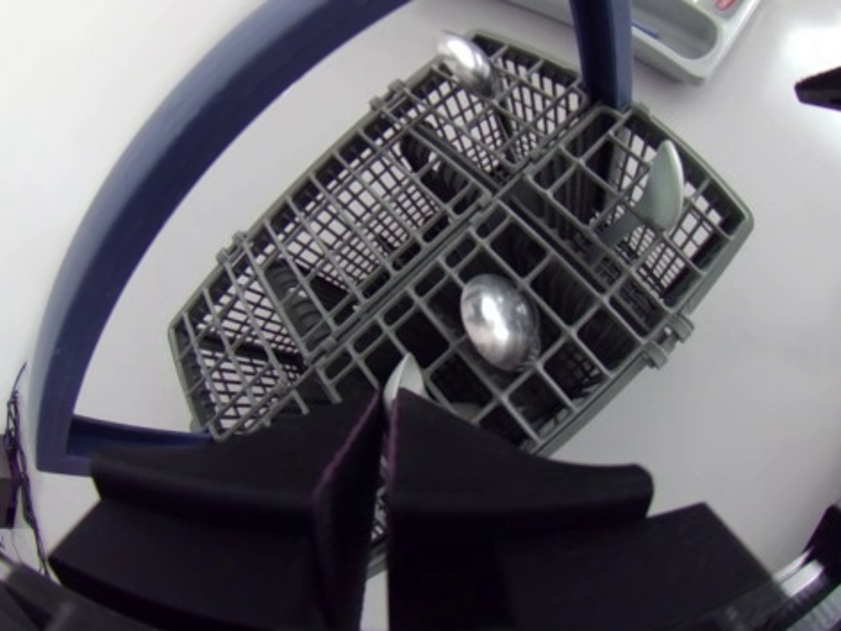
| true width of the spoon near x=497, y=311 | 1.1 in |
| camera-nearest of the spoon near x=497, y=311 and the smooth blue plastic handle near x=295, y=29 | the smooth blue plastic handle |
